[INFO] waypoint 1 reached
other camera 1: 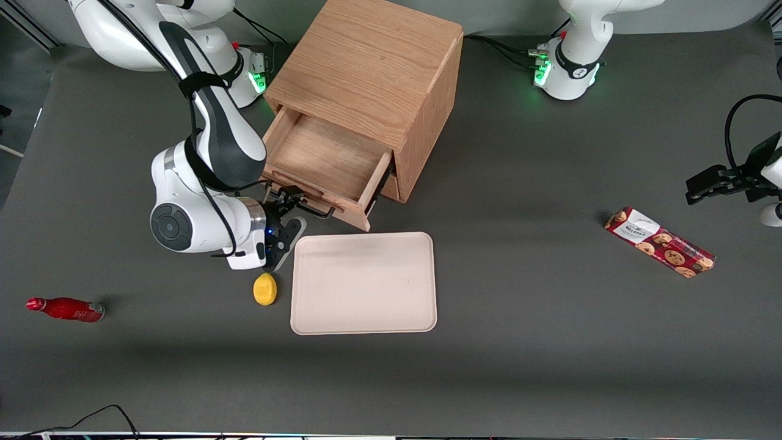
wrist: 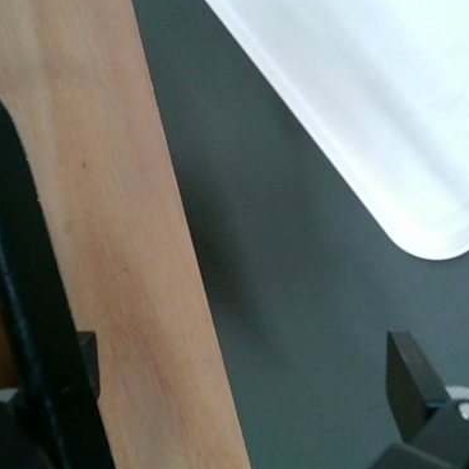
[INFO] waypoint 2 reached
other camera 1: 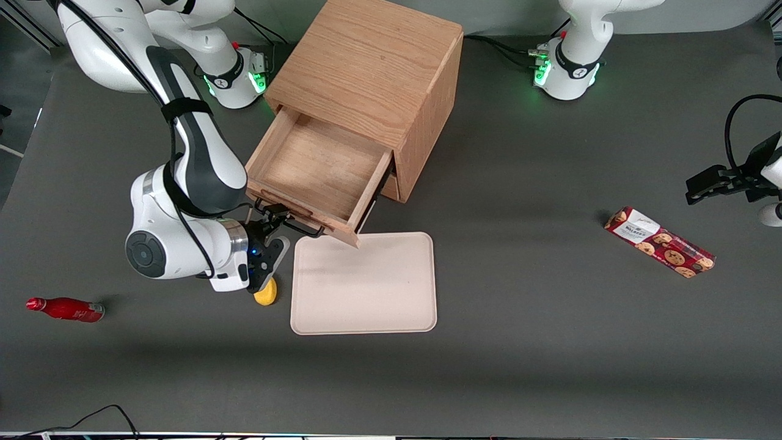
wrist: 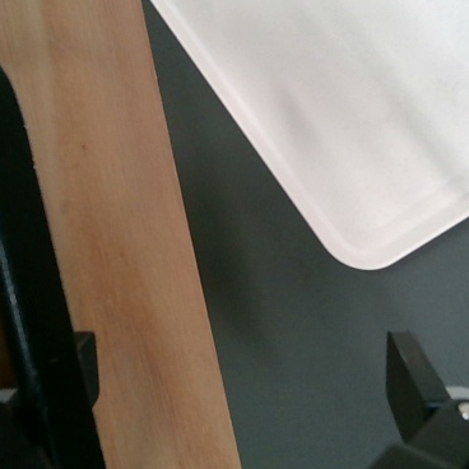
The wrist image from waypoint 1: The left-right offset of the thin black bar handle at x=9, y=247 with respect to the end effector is 4.4 centimetres to the left.
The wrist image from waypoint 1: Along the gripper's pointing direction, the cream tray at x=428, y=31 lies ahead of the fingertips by 16.6 centimetres.
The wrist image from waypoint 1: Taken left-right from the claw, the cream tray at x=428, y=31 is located 10.8 centimetres to the right.
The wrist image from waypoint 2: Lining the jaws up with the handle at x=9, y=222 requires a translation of 4.4 centimetres to the left and 4.9 centimetres up.
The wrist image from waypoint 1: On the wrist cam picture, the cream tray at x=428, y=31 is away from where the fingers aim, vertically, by 12.0 centimetres up.
